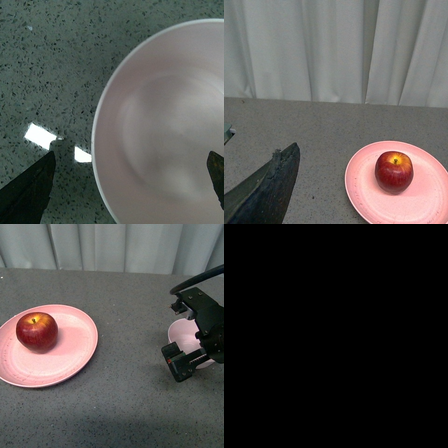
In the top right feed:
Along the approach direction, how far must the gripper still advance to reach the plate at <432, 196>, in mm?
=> The plate at <432, 196> is 167 mm ahead.
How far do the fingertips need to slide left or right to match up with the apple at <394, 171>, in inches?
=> Looks like 2.3 in right.
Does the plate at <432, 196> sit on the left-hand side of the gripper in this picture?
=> No
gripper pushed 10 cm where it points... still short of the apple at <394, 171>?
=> Yes
